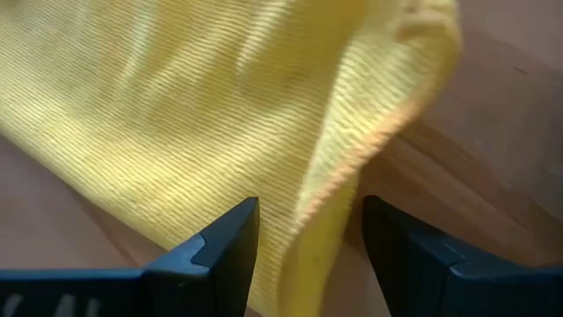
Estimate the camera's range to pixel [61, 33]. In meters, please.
0.158 meters

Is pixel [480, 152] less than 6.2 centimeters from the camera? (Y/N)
N

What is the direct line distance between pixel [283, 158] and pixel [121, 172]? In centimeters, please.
8.0 centimeters

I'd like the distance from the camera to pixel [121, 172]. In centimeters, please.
13.3 centimeters

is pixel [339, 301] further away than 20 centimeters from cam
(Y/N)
N

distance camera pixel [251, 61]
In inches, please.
4.5 inches

